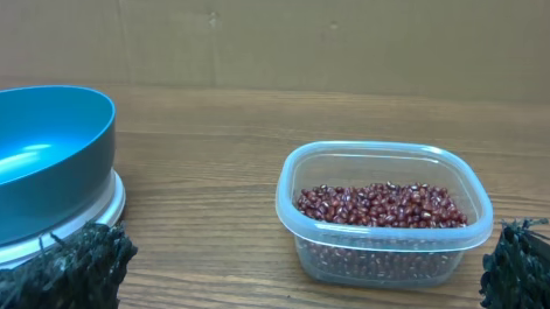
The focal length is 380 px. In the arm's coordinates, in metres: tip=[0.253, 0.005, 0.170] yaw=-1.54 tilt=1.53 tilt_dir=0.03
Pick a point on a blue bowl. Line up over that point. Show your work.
Blue bowl: pixel (28, 137)
Spot straight below the gripper: below the image
Gap right in the image ≈ -0.274 m
Gap up in the image ≈ 0.244 m
Image right, in the arm's axes = (cos(yaw), sin(yaw)) = (cos(-1.54), sin(-1.54)) = (0.031, -1.000)
Image up, in the arm's axes = (-sin(yaw), cos(yaw)) = (1.000, 0.031)
Move = gap right × image right + gap up × image up = -0.274 × (0.031, -1.000) + 0.244 × (1.000, 0.031) = (0.236, 0.282) m
Goal = tip + move = (0.253, 0.005) + (0.236, 0.282) = (0.489, 0.287) m
Length of the move = √(0.236² + 0.282²) = 0.368 m
Lined up before the move (within 0.02 m)? 0.368 ≥ 0.02, so no
